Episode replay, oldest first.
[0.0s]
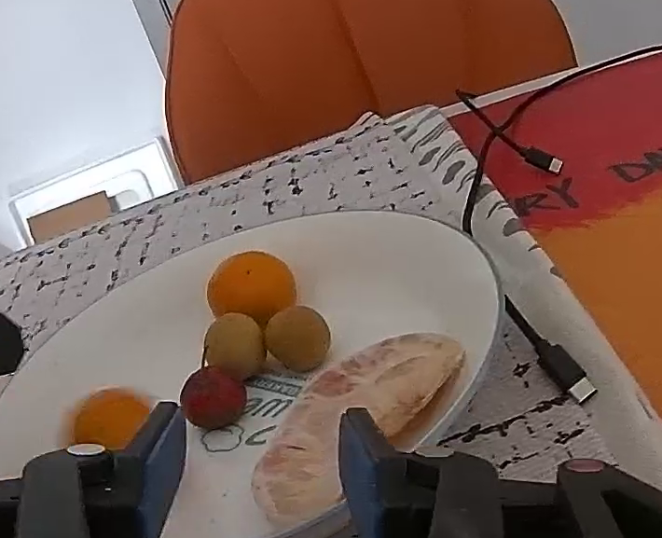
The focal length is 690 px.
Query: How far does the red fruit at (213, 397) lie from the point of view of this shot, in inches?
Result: 10.0in
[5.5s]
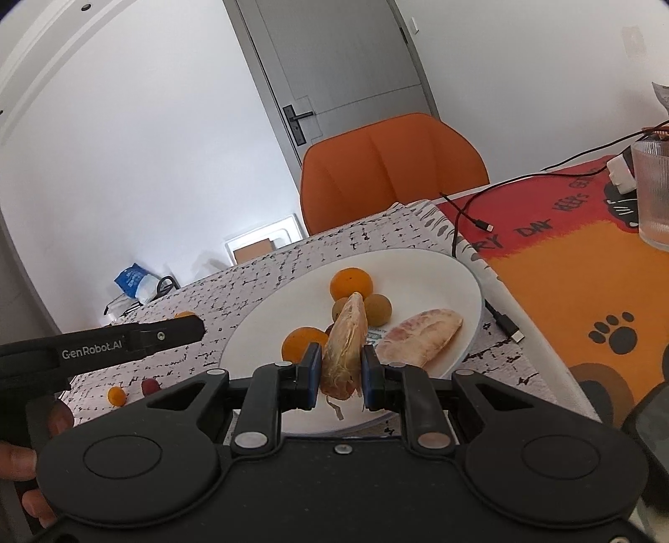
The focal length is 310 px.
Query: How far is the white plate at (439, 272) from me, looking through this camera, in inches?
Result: 9.8in
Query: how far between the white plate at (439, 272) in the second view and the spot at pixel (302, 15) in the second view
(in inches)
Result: 69.6in
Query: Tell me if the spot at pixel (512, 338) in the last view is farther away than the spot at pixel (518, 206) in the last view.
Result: nope
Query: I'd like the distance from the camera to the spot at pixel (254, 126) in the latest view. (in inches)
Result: 60.3in
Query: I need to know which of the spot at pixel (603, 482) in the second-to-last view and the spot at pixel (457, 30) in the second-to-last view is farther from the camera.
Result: the spot at pixel (457, 30) in the second-to-last view
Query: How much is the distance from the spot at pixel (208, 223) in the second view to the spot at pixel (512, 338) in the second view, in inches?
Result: 73.2in
